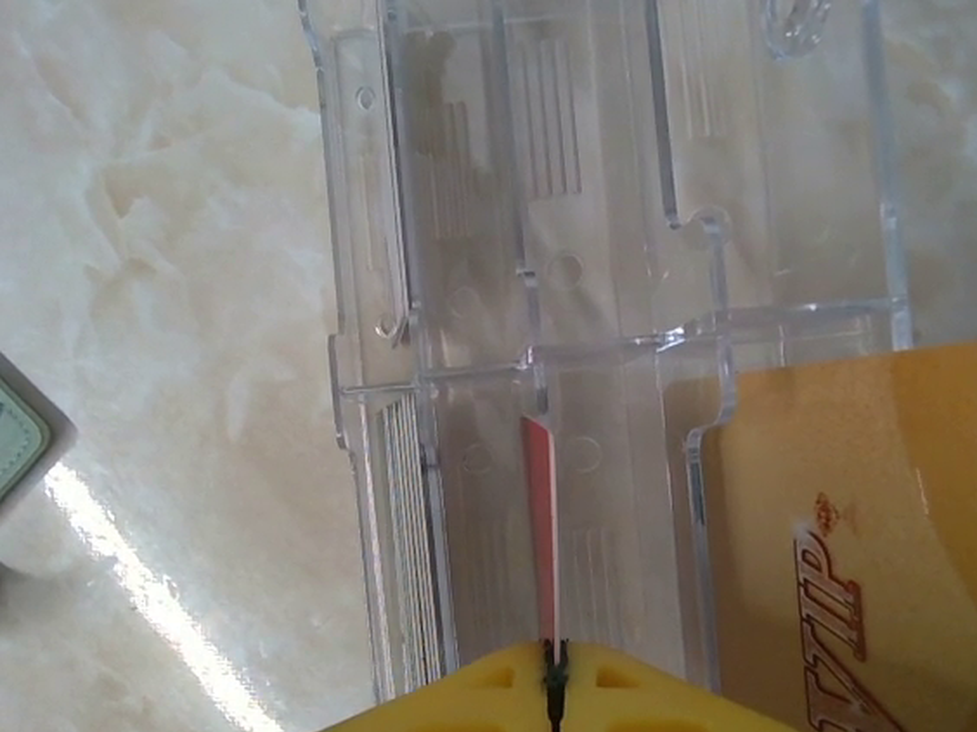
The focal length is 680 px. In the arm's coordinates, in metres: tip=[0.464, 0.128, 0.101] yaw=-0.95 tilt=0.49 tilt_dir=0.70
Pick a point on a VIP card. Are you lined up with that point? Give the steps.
VIP card: at (884, 589)
Spot straight below the gripper: (570, 572)
Error right in the picture ≈ 0.041 m
Error up in the picture ≈ 0.014 m, after correcting for the viewing angle (in raw pixels, the point is below the landing spot)
Picture right, in the arm's axes = (cos(yaw), sin(yaw)) = (cos(-0.95), sin(-0.95)) = (0.582, -0.813)
Picture up, in the arm's axes = (-sin(yaw), cos(yaw)) = (0.813, 0.582)
Move = error right × picture right + error up × picture up = 0.041 × (0.582, -0.813) + 0.014 × (0.813, 0.582) = (0.035, -0.025) m
New position = tip + move = (0.464, 0.128) + (0.035, -0.025) = (0.499, 0.103) m
Distance to move = √(0.035² + (-0.025)²) = 0.043 m
Lined up (within 0.02 m)? 0.043 ≥ 0.02, so no
